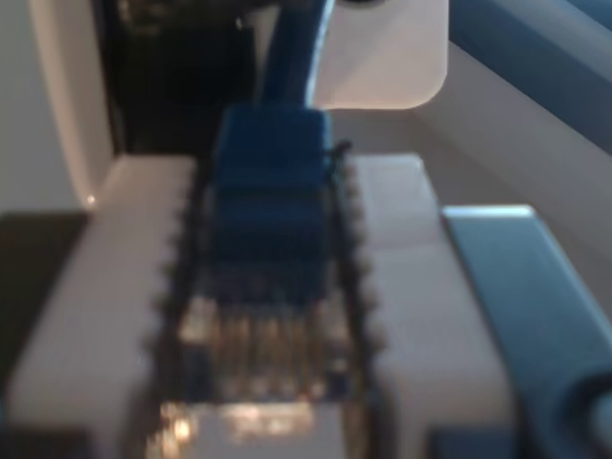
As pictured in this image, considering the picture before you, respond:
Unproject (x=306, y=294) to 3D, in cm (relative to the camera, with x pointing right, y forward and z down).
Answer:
(0.0, 9.9, 0.7)

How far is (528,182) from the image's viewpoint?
2006mm

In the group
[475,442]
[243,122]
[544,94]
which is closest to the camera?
[475,442]

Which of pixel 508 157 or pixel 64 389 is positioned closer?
pixel 64 389

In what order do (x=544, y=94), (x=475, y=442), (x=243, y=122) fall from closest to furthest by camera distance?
(x=475, y=442) < (x=243, y=122) < (x=544, y=94)

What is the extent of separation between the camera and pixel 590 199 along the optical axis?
1917 millimetres

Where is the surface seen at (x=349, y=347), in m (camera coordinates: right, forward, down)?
(0.004, 0.092, 0.011)

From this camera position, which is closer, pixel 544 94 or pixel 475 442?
pixel 475 442

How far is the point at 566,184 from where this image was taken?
194.0 cm

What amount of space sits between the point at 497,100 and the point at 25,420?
6.439 feet

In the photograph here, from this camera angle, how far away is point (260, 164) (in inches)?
4.31

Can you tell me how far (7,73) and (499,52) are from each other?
0.96 metres

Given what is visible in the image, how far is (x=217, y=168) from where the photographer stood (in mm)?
108

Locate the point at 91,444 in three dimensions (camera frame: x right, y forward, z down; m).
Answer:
(-0.016, 0.073, 0.016)

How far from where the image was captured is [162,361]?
7.8 centimetres

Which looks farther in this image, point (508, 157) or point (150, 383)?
point (508, 157)

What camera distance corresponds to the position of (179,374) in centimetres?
7.7

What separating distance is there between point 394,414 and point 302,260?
3.6 cm

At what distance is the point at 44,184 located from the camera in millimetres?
1695

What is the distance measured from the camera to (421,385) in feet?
0.24

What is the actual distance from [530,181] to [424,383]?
6.507 ft
